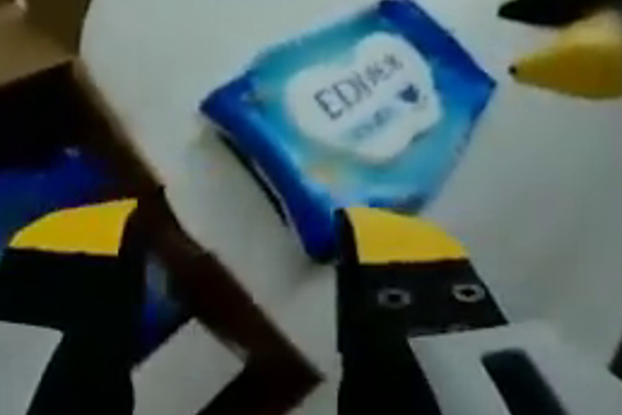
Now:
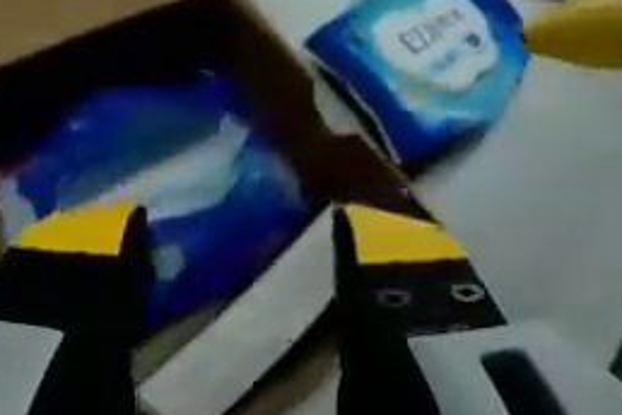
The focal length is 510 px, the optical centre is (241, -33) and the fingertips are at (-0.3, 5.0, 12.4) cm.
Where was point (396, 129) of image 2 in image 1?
[301, 213]
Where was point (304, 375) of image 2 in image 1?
out of view
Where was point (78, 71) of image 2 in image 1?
out of view
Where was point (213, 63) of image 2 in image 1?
[78, 141]
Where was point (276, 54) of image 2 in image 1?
[122, 146]
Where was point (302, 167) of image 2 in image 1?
[171, 266]
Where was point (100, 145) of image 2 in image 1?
out of view
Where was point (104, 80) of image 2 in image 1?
out of view
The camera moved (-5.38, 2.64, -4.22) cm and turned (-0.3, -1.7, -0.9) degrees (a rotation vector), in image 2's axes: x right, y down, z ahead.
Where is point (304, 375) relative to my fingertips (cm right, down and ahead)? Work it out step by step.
Match in image 1: out of view, so can't triangulate
Estimated depth: about 19.0 cm
Right of the camera: about 3.1 cm
Down from the camera: about 20.0 cm
Offset = (right, down, depth) - fingertips = (3.1, 20.0, 19.0) - (-0.3, 5.0, 12.4) = (3.4, 15.0, 6.6) cm
Between the fingers? no
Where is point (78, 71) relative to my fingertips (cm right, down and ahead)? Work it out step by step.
Match in image 1: out of view, so can't triangulate
Estimated depth: about 20.8 cm
Right of the camera: about -7.0 cm
Down from the camera: about 4.4 cm
Offset = (right, down, depth) - fingertips = (-7.0, 4.4, 20.8) - (-0.3, 5.0, 12.4) = (-6.7, -0.6, 8.4) cm
Between the fingers? no
